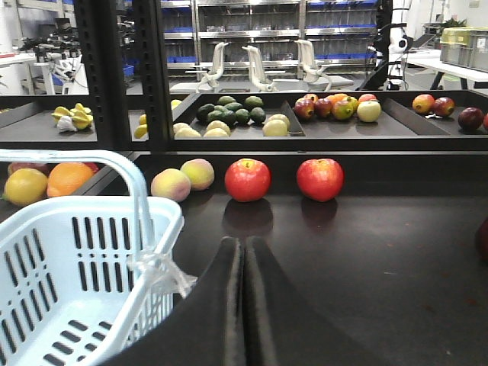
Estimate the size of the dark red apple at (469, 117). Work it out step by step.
Actual size ≈ 7.3 cm
Edge pixels: (462, 110), (479, 127)
Apparent size = sqrt((479 - 462)^2 + (127 - 110)^2) = 24 px
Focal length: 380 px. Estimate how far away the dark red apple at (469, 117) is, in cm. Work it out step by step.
Distance = focal length * actual size / apparent size = 380 * 7.3 / 24 = 115.6 cm
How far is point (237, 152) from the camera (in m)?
0.91
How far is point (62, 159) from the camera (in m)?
0.35
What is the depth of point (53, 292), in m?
0.50
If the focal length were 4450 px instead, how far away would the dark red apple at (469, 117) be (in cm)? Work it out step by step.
Distance = focal length * actual size / apparent size = 4450 * 7.3 / 24 = 1353.5 cm
